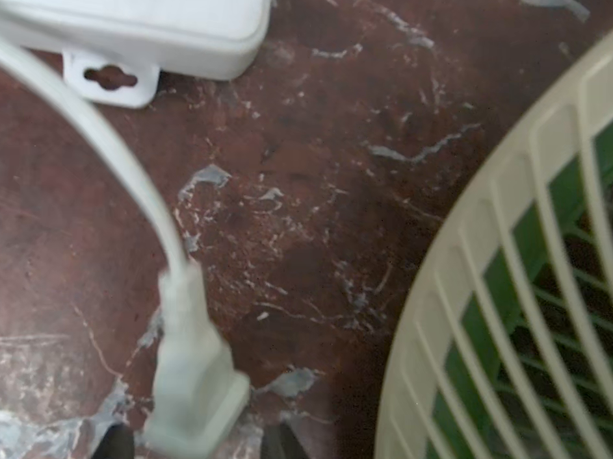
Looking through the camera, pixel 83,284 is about 119 millimetres away.
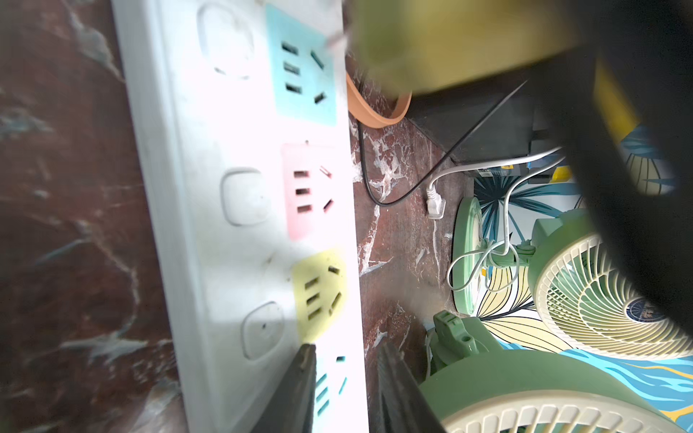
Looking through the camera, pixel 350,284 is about 123 millimetres away.
